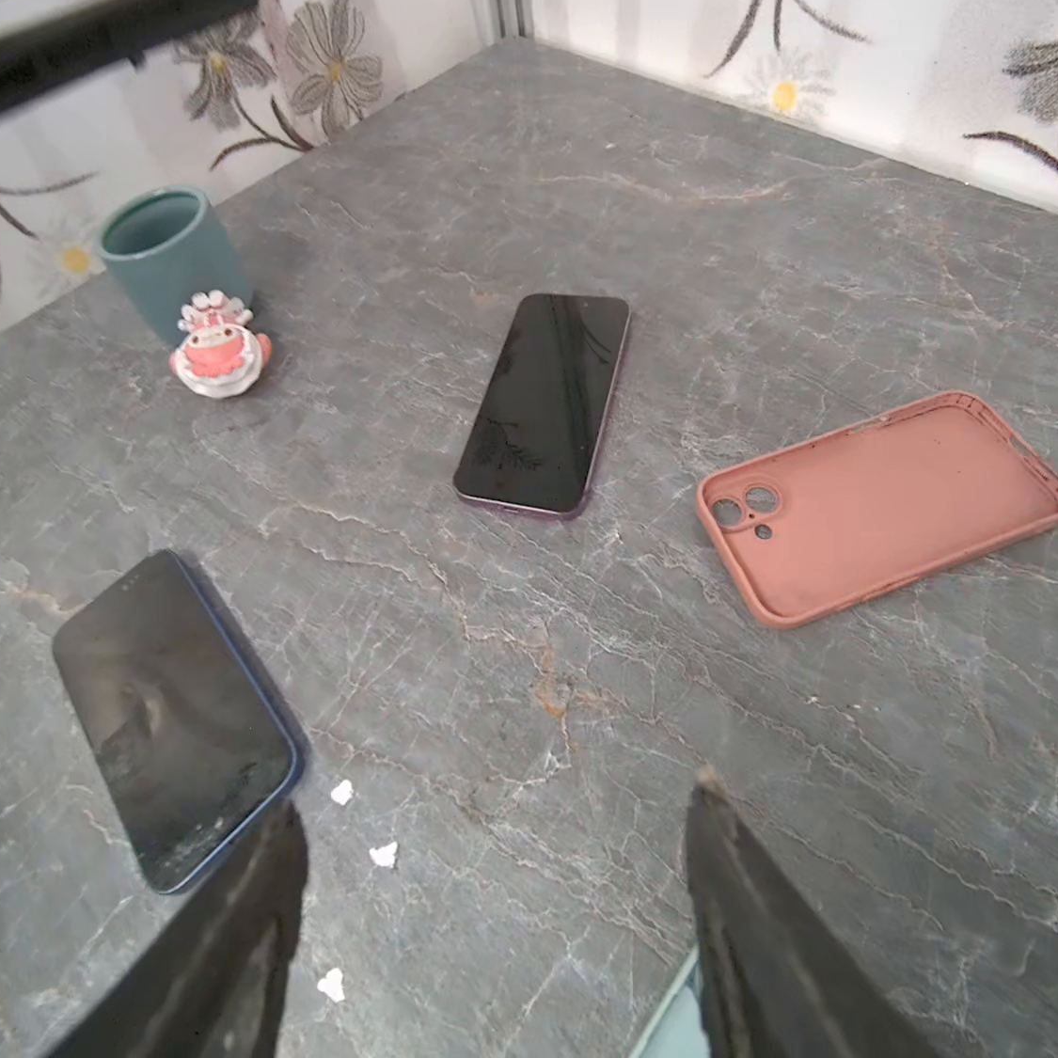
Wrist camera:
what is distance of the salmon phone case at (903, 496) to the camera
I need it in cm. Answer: roughly 29.6 cm
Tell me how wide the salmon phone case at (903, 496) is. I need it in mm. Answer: roughly 78 mm
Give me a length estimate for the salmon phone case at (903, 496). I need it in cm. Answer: roughly 15.2 cm
